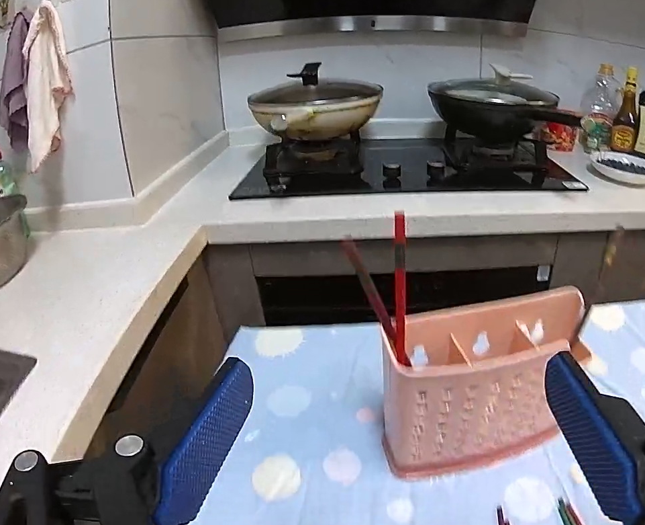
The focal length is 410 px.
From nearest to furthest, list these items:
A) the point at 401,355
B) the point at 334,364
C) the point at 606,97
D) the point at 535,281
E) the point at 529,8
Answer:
the point at 401,355 → the point at 334,364 → the point at 535,281 → the point at 529,8 → the point at 606,97

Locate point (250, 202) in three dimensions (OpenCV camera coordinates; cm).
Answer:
(-14.4, -11.5, 79.9)

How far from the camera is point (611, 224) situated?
25.81 inches

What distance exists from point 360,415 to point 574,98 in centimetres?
120.4

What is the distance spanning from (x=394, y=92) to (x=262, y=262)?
2.258 ft

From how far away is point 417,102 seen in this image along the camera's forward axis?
1.137 metres

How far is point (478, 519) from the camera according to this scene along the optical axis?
28.8cm

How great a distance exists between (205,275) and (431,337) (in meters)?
0.543

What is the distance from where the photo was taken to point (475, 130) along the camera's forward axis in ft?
2.785

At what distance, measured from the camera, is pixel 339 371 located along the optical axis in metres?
0.463

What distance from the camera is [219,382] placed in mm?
101

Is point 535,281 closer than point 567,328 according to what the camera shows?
No

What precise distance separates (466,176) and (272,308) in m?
0.494

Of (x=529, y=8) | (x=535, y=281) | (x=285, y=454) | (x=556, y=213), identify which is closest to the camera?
(x=285, y=454)

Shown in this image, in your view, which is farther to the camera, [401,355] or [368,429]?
[368,429]

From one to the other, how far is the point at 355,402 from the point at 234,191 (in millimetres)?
552

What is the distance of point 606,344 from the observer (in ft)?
1.433

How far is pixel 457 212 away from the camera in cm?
69.1

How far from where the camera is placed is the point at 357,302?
80.9 centimetres

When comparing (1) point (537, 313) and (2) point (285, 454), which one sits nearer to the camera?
(1) point (537, 313)

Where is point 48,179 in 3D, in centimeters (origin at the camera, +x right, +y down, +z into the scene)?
(-59.5, -16.1, 73.0)

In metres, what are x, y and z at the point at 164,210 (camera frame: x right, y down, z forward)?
(-0.330, -0.103, 0.809)

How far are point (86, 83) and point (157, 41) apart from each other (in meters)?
0.209
